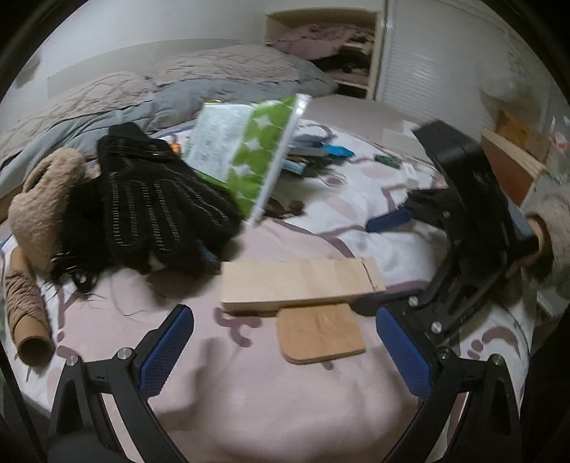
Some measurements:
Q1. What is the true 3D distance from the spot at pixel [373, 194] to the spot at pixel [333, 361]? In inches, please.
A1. Somewhere around 9.0 inches.

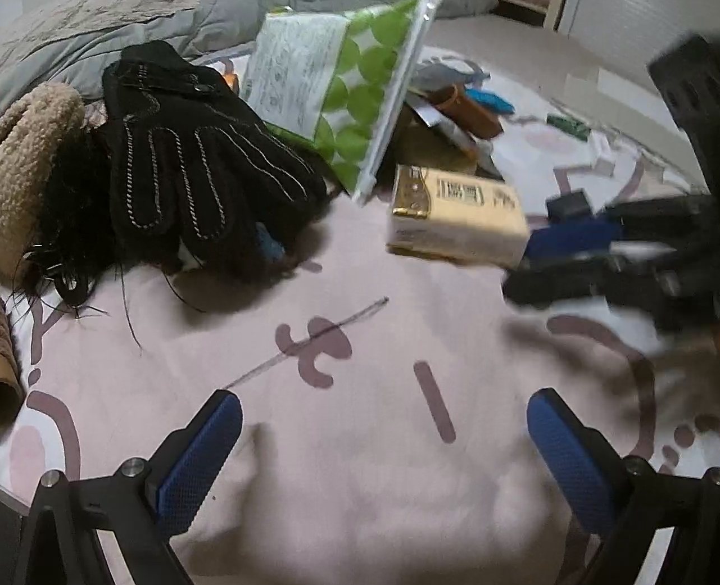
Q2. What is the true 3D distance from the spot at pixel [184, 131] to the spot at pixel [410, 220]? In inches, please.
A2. Somewhere around 5.4 inches.

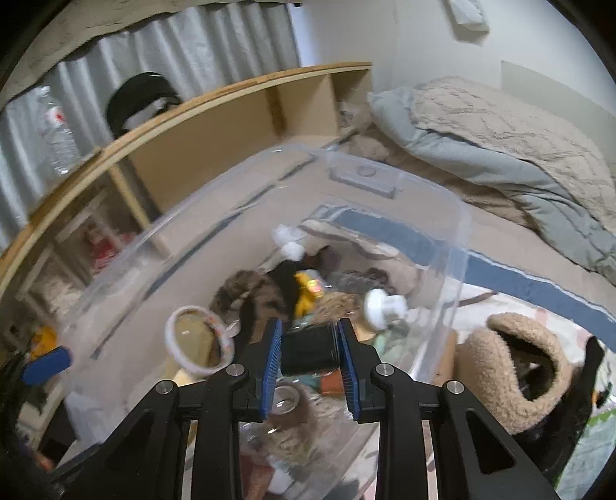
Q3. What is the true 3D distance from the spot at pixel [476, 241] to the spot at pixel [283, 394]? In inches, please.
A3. Somewhere around 18.1 inches.

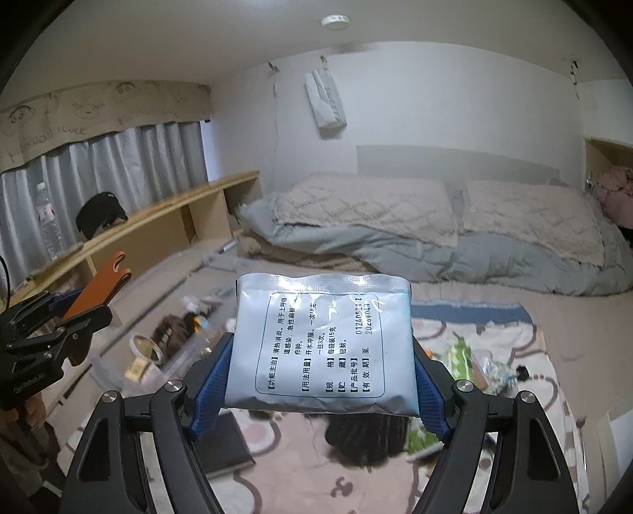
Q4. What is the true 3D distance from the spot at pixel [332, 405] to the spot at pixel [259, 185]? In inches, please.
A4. Somewhere around 56.0 inches.

